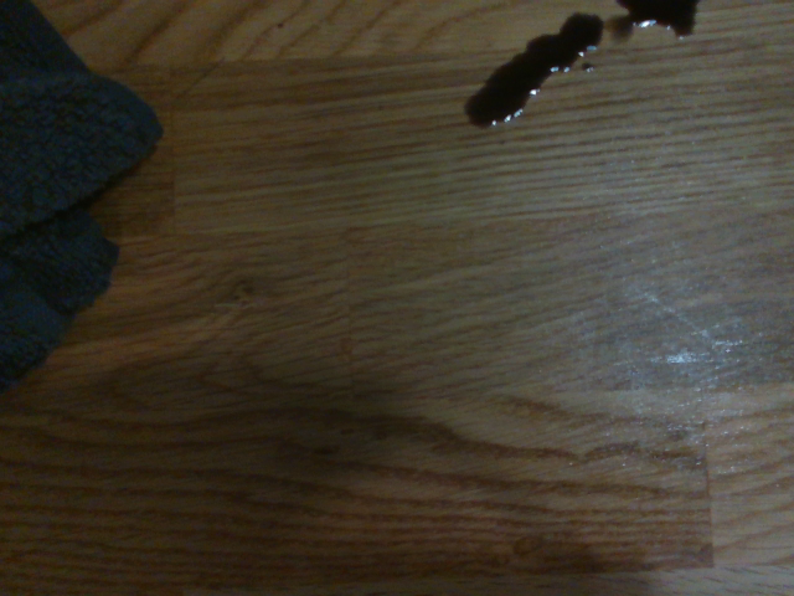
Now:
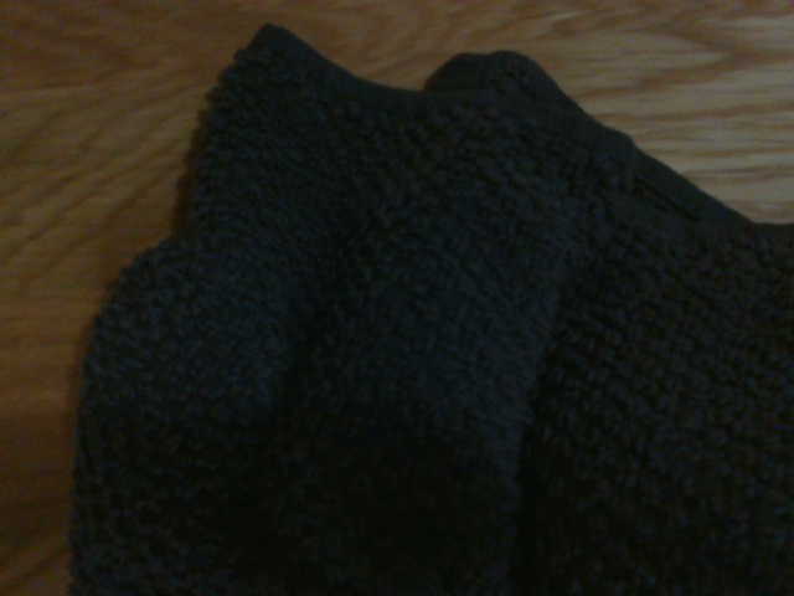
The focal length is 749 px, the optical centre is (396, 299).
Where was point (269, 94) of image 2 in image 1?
out of view
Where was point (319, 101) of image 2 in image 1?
out of view
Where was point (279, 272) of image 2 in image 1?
out of view
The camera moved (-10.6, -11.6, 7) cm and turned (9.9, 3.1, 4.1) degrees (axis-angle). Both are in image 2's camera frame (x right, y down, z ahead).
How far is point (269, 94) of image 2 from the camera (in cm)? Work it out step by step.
Same point in image 1: out of view, so can't triangulate
Estimated depth: about 16.2 cm
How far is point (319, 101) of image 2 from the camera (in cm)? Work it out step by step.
Same point in image 1: out of view, so can't triangulate
Estimated depth: about 16.1 cm
